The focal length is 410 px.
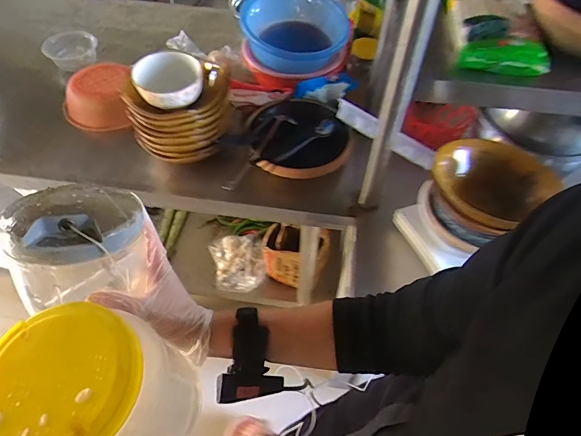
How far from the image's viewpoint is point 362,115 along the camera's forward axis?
0.799 metres

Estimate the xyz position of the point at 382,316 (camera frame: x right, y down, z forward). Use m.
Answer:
(0.089, 0.094, 0.389)

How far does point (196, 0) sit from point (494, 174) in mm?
2249

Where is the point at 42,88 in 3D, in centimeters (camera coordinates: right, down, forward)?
(-67.7, -35.4, 110.7)

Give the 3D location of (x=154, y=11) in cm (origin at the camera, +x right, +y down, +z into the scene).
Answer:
(-41.3, -62.9, 123.6)

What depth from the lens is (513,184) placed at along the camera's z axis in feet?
2.167

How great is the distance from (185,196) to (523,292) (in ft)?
2.295

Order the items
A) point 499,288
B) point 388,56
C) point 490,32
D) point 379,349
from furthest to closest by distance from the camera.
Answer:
point 388,56 > point 490,32 > point 379,349 > point 499,288

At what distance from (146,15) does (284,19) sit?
1.470ft

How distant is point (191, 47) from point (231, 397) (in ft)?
3.168

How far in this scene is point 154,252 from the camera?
0.443 metres

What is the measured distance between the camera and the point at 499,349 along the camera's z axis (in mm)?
264

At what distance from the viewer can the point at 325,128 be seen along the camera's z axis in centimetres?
92.1

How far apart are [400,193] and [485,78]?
288mm

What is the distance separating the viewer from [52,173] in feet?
2.895

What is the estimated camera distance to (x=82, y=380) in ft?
0.939

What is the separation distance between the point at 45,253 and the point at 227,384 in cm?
22.4

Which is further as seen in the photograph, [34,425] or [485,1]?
[485,1]

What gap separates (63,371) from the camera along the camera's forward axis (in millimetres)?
291

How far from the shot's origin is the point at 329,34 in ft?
3.588

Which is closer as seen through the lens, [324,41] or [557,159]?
[557,159]

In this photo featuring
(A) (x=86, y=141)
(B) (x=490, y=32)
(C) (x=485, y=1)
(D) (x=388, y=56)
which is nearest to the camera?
(B) (x=490, y=32)
